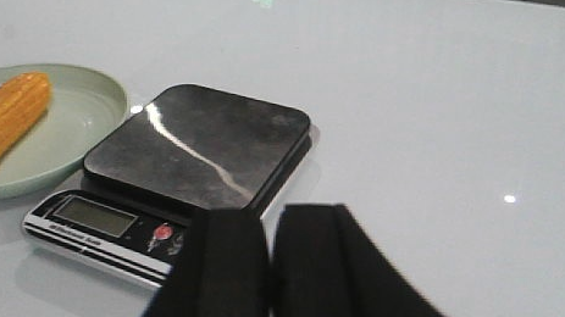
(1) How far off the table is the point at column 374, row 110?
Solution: 0.0 cm.
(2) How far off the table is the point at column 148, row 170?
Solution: 4.0 cm.
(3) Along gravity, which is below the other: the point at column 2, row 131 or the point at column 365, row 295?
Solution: The point at column 2, row 131.
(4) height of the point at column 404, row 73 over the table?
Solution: 0.0 cm.
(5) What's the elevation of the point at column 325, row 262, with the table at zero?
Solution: 22.6 cm.
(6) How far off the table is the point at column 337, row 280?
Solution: 22.7 cm.
